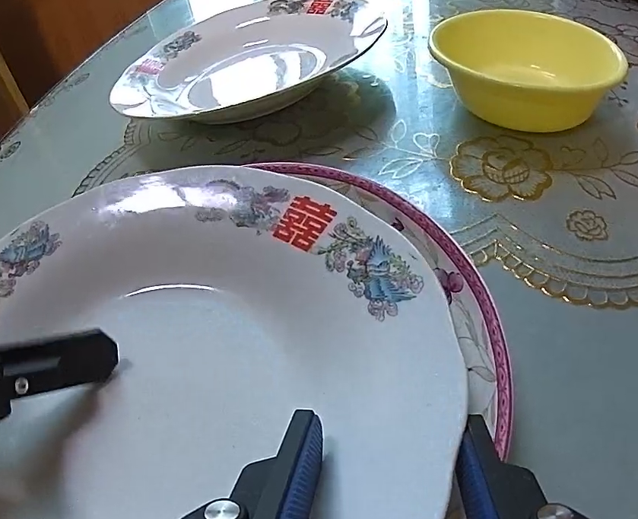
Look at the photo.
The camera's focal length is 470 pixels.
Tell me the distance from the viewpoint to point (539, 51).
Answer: Roughly 10.5 inches from the viewpoint.
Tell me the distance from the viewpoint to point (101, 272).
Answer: Roughly 7.1 inches from the viewpoint.
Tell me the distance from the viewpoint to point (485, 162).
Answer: Roughly 9.1 inches from the viewpoint.
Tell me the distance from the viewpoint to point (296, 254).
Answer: Roughly 6.4 inches from the viewpoint.
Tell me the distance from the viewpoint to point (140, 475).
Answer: Roughly 5.3 inches from the viewpoint.
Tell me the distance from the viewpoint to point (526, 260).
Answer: Roughly 7.3 inches from the viewpoint.
